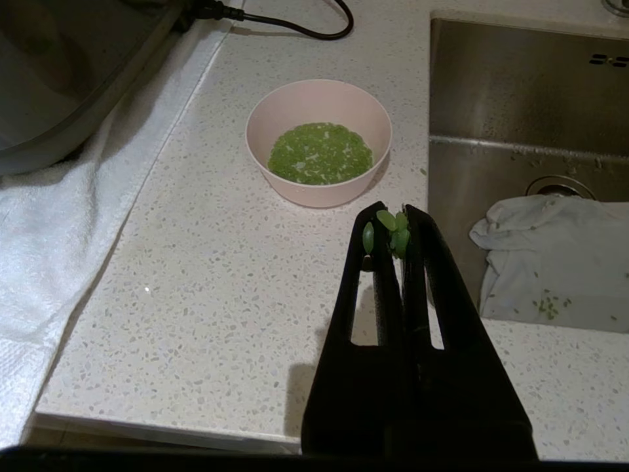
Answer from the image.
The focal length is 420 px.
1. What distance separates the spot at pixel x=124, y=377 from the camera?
0.307 metres
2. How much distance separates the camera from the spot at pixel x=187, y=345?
0.316 metres
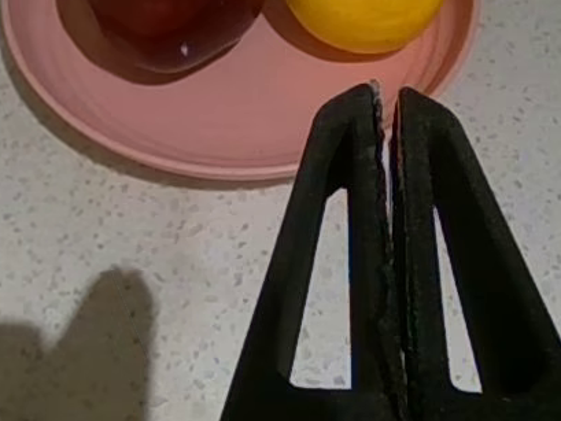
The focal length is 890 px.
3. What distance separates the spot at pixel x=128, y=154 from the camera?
0.337 metres
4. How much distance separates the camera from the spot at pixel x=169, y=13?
0.327 metres
